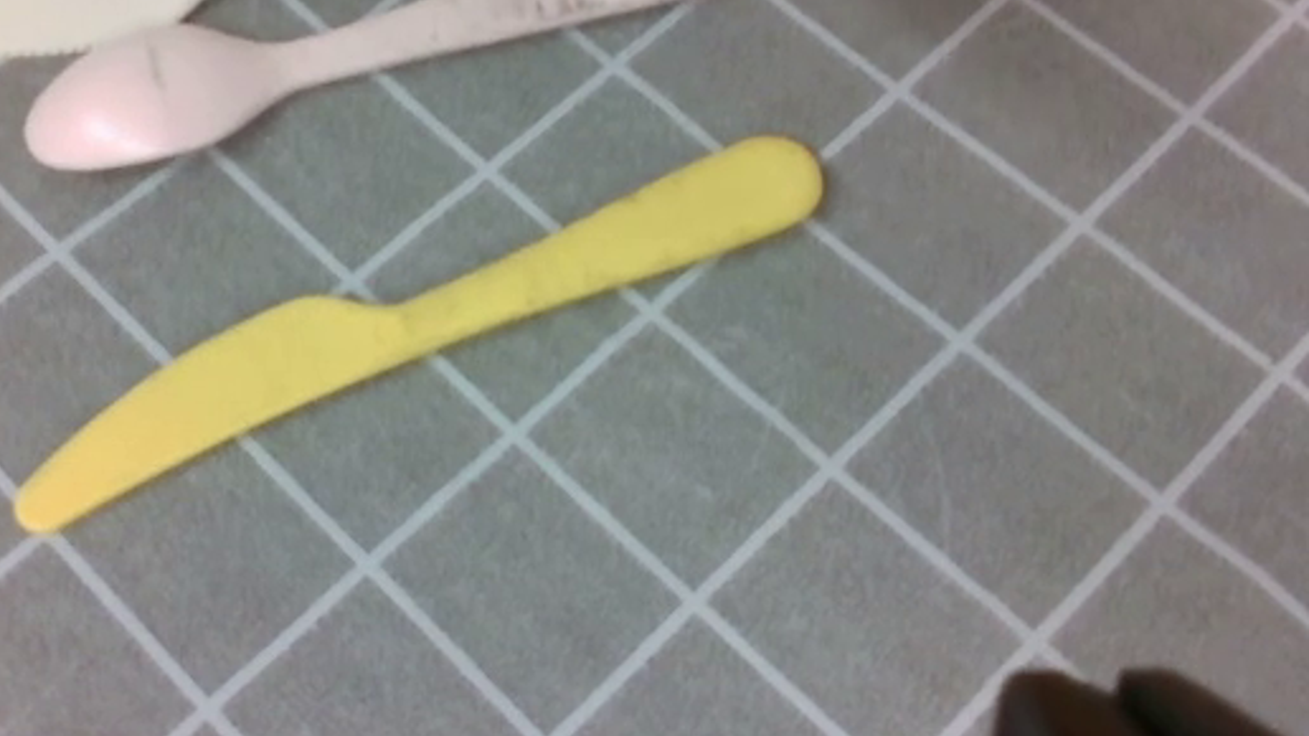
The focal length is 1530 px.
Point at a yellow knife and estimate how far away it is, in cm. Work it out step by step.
Location: (303, 351)
Edges: (38, 471), (810, 152)
Apparent size = sqrt((810 - 38)**2 + (471 - 152)**2) = 835 px
Physical size ~ 17.3 cm
Distance from the camera = focal length * physical size / apparent size = 1530 * 17.3 / 835 = 31.7 cm
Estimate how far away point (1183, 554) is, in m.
0.297
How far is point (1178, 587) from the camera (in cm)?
29.4
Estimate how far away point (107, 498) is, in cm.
30.3
